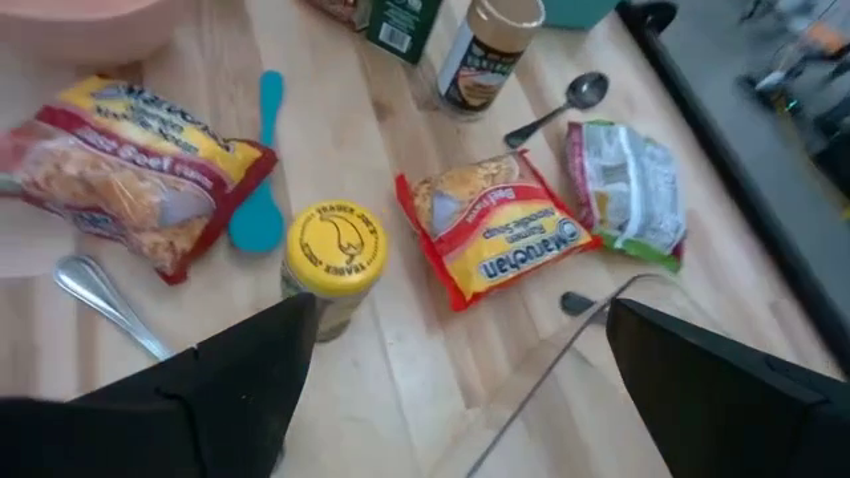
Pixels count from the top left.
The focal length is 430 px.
Find the left/right offset of the teal spoon relative to the tips of the gripper.
left 12.7 cm
offset fingertips→the ramen packet at (116, 161), gripper frame, all three axes
left 18.6 cm; up 1.2 cm; forward 14.6 cm
Is the seasoning jar at (335, 258) within 3 cm of the gripper's line of approach? True or false?
false
How much approach distance remains between the fingertips and the seasoning jar at (335, 258)?
about 8.8 cm
What forward distance along the gripper's pointing direction separates the fingertips from the teal spoon?
about 18.4 cm
